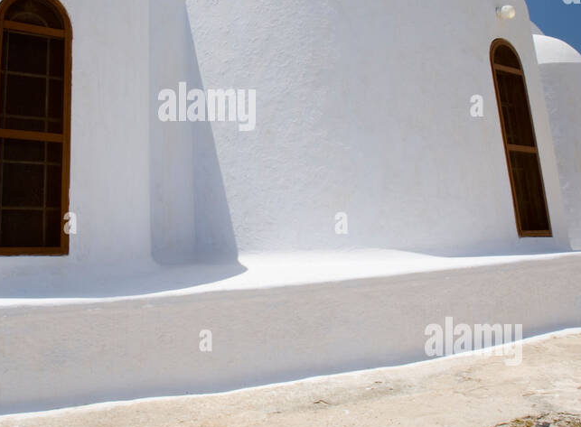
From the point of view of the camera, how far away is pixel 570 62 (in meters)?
11.6

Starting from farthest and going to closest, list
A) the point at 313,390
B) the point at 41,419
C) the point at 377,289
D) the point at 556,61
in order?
the point at 556,61
the point at 377,289
the point at 313,390
the point at 41,419

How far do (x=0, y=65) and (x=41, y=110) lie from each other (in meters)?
0.52

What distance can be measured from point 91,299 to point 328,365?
2.05m

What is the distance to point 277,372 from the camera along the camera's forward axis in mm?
5147

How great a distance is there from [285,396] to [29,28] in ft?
12.5

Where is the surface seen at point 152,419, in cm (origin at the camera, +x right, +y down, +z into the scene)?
(-91, 132, 408)

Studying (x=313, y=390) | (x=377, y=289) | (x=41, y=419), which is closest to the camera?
(x=41, y=419)

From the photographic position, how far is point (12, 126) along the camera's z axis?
504cm

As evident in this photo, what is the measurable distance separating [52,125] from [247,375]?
2.70 meters

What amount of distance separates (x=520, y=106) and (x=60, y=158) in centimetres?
584

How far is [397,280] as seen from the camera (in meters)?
5.86

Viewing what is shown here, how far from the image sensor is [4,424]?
3843mm

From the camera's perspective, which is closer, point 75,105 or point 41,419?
point 41,419

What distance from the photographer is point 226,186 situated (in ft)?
23.3

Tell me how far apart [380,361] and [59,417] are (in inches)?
109

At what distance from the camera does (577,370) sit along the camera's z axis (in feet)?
17.0

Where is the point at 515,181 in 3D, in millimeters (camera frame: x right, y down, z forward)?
(2673, -415, 7951)

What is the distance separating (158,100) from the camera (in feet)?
23.4

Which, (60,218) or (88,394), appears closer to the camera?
(88,394)

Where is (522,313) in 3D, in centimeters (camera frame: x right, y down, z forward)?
(226, 96, 668)

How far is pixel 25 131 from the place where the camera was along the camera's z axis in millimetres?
5106

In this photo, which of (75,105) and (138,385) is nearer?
(138,385)
